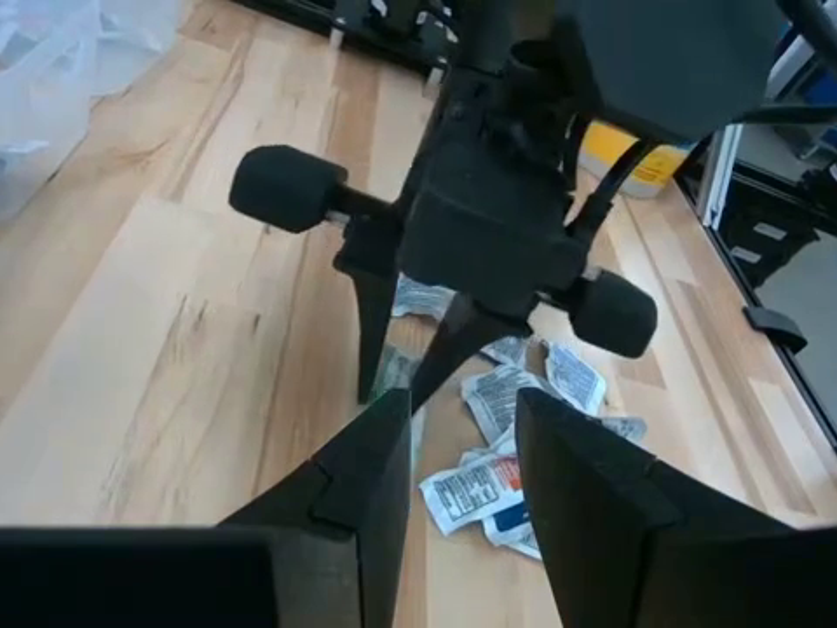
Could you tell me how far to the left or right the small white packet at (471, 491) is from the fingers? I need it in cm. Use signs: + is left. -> -1.6
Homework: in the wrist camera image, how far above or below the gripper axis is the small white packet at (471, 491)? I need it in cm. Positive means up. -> -11.0
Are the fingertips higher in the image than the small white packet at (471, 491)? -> yes
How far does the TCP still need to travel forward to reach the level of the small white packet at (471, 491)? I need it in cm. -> 12.4
